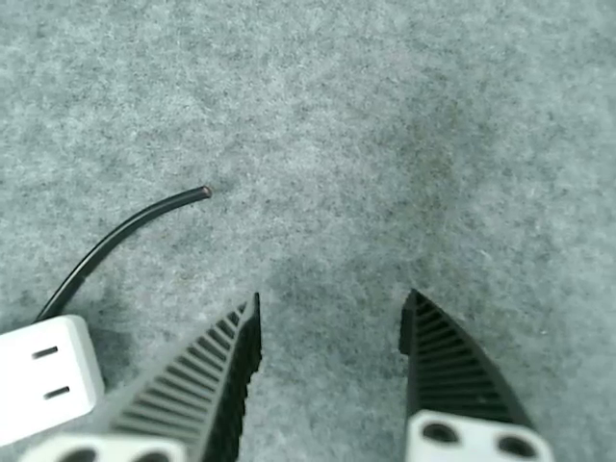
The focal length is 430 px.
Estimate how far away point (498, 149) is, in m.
0.150
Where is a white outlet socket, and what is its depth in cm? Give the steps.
Location: (43, 380)
Opposite edges: (25, 327), (56, 426)
Apparent size = √((56 - 25)² + (426 - 327)²) = 104 px
Actual size ≈ 2.7 cm
Depth = focal length · actual size / apparent size = 430 · 2.7 / 104 = 11.2 cm
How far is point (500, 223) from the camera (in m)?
0.146
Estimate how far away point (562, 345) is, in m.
0.142
